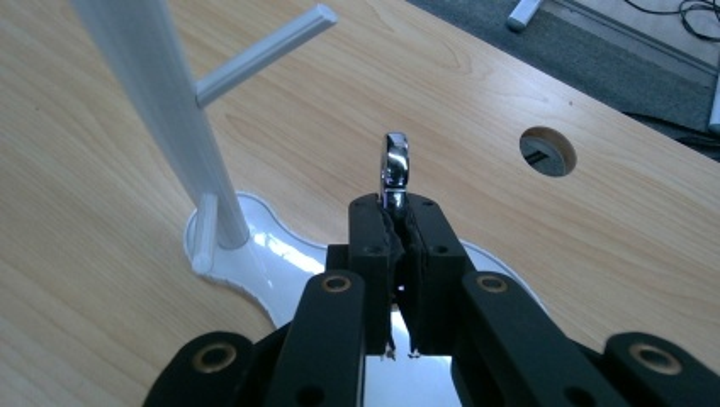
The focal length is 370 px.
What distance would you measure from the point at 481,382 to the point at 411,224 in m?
0.040

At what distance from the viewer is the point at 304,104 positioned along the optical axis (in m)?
0.295

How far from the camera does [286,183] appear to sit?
0.865 ft

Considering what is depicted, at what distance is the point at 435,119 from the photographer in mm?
305

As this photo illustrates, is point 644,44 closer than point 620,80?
No

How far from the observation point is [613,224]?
0.929 ft

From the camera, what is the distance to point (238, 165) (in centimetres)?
26.6

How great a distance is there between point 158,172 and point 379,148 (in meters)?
0.159

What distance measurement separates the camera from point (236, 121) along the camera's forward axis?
0.281 m

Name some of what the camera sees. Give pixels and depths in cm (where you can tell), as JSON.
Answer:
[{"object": "peg", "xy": [262, 53], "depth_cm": 11.1}, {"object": "small shiny metal ring", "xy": [394, 167]}]

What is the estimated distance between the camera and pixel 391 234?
97 mm

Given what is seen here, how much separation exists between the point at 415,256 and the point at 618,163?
30.8 cm

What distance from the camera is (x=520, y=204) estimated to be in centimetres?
28.0

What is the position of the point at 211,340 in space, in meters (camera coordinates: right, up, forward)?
(-0.024, -0.023, 0.061)

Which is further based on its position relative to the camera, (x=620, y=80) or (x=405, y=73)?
(x=620, y=80)

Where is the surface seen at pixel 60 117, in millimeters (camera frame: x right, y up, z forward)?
(-215, 61, 263)

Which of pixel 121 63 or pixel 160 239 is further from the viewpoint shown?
pixel 160 239

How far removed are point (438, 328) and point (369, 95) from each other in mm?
255
